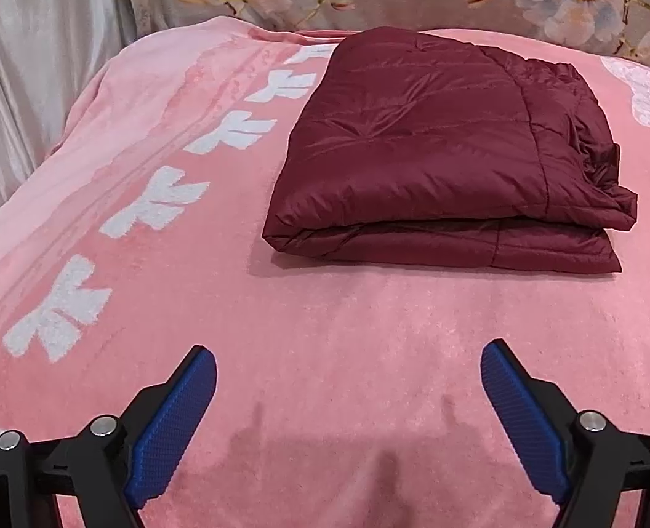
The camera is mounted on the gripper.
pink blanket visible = yes
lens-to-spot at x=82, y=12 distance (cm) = 50.3
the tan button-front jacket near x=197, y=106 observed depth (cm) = not in view
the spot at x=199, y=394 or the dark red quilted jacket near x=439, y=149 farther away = dark red quilted jacket near x=439, y=149
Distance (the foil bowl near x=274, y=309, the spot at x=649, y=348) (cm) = not in this picture
